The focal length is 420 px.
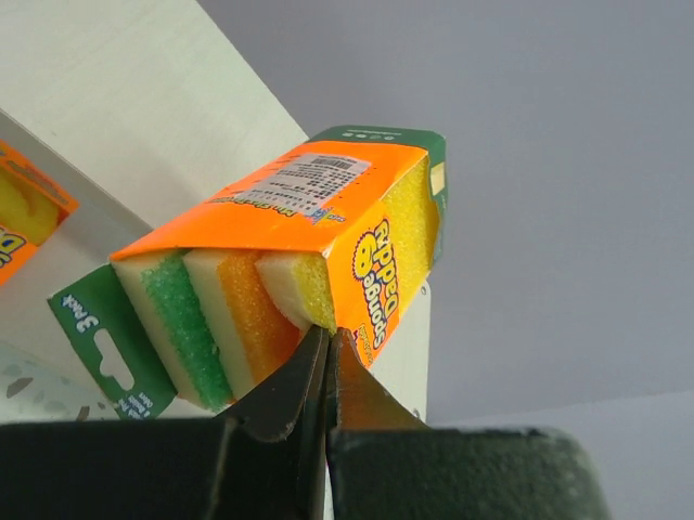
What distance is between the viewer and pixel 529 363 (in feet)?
2.680

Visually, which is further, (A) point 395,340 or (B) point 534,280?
(B) point 534,280

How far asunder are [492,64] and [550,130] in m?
0.107

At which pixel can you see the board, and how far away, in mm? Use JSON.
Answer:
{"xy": [120, 108], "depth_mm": 242}

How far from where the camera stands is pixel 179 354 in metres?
0.142

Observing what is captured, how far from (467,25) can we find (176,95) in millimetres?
290

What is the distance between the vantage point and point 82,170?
0.214 meters

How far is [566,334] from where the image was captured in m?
0.733

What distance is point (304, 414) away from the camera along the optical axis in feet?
0.249

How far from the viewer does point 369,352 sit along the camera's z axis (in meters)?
0.158

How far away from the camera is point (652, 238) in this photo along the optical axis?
56.1 cm

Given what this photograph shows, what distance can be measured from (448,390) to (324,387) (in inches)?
36.30

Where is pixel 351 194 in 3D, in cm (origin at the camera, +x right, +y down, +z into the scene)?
(-0.1, -2.5, 15.3)

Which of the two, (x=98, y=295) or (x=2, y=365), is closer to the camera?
(x=98, y=295)

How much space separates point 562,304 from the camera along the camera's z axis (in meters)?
0.677

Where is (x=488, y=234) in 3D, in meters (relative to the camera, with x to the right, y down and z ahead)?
(0.187, -0.040, 0.589)

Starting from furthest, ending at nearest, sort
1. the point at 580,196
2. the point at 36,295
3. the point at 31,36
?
the point at 580,196 → the point at 36,295 → the point at 31,36

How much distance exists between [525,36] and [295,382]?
44.7cm
